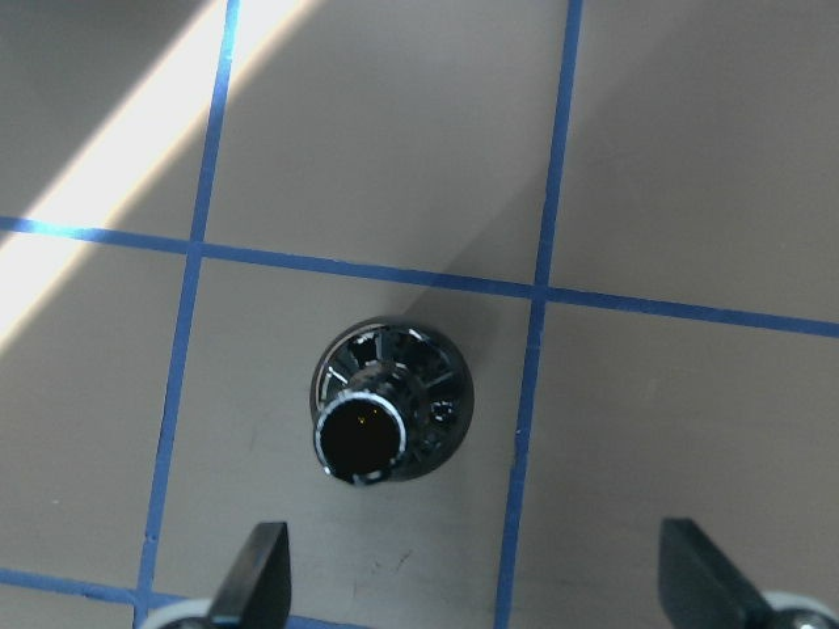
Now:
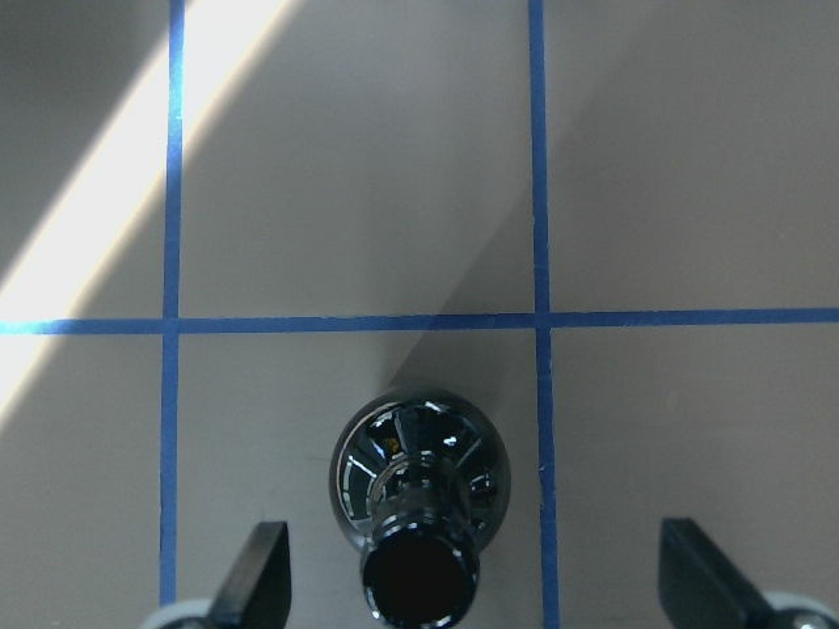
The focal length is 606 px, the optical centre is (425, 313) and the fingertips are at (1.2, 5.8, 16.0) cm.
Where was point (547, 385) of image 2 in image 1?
[534, 355]
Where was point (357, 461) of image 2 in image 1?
[336, 372]
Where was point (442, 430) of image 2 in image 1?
[419, 355]
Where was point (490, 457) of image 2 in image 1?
[458, 392]
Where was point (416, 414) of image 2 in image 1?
[397, 337]
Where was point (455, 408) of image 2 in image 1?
[436, 340]
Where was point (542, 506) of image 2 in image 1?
[513, 467]
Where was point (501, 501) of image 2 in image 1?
[460, 429]
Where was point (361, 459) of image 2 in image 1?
[339, 370]
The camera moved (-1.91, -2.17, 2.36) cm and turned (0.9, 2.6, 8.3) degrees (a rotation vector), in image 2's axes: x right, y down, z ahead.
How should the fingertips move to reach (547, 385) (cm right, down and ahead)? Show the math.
In image 1: (534, 355)
Lens distortion: small
Corrected for the turn = (534, 355) rotated by (-0.9, -2.6, -8.3) degrees = (512, 350)
Parallax in x = 512 − 547 = -35 px
Pixels from centre = 512 − 425 = 87 px
Depth = (focal length × move right − pixels from centre × move ahead) / parallax = (606 × (-1.91) − 87 × 2.36) / (-35) = (-1157.46 − 205.32) / (-35) = -1362.78 / (-35) = 38.9 cm
Right of the camera = (x − centre x) × depth / focal length = (547 − 425) × 38.9 / 606 = 7.8 cm
Down from the camera = (y − centre y) × depth / focal length = (385 − 313) × 38.9 / 606 = 4.6 cm
From the fingertips = (right, down, depth) − fingertips = (7.8, 4.6, 38.9) − (1.2, 5.8, 16.0) = (6.6, -1.2, 22.9) cm
Between the fingers? no
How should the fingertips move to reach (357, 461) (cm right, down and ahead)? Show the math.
In image 1: (336, 372)
Lens distortion: small
Corrected for the turn = (336, 372) rotated by (-0.9, -2.6, -8.3) degrees = (318, 396)
Parallax in y = 396 − 461 = -65 px
Pixels from centre = 396 − 313 = 83 px
Depth = (focal length × move down − pixels from centre × move ahead) / parallax = (606 × (-2.17) − 83 × 2.36) / (-65) = (-1315.02 − 195.88) / (-65) = -1510.9 / (-65) = 23.2 cm
Right of the camera = (x − centre x) × depth / focal length = (357 − 425) × 23.2 / 606 = -2.6 cm
Down from the camera = (y − centre y) × depth / focal length = (461 − 313) × 23.2 / 606 = 5.7 cm
From the fingertips = (right, down, depth) − fingertips = (-2.6, 5.7, 23.2) − (1.2, 5.8, 16.0) = (-3.8, -0.1, 7.2) cm
Between the fingers? no
